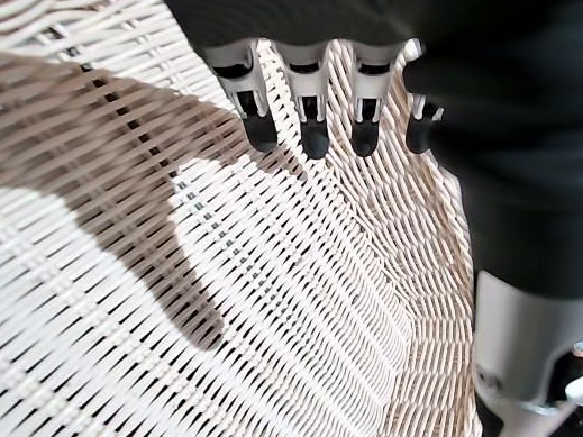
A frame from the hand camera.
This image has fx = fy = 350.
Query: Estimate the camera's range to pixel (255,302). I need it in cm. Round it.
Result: Pixel (255,302) lies at roughly 19 centimetres from the camera.
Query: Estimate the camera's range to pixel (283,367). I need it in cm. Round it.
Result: Pixel (283,367) lies at roughly 20 centimetres from the camera.
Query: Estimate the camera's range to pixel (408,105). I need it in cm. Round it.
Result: Pixel (408,105) lies at roughly 20 centimetres from the camera.
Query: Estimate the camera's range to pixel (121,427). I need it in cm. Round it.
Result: Pixel (121,427) lies at roughly 14 centimetres from the camera.
